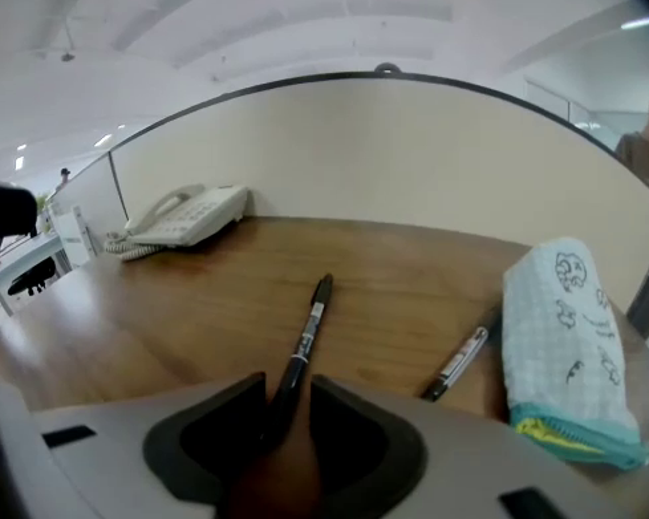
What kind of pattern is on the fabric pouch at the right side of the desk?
It has a pale checked pattern with small cartoon animal drawings on it.
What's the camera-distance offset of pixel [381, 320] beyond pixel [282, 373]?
43 millimetres.
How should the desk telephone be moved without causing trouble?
Lift it by its base and keep the handset in place so the coiled cord doesn't snag.
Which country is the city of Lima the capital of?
Peru
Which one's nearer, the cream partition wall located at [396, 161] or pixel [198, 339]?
Pixel [198, 339].
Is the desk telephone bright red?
No, the telephone is white or off-white.
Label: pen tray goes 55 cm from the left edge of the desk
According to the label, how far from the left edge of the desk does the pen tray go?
The label says it goes 55 cm from the left edge.
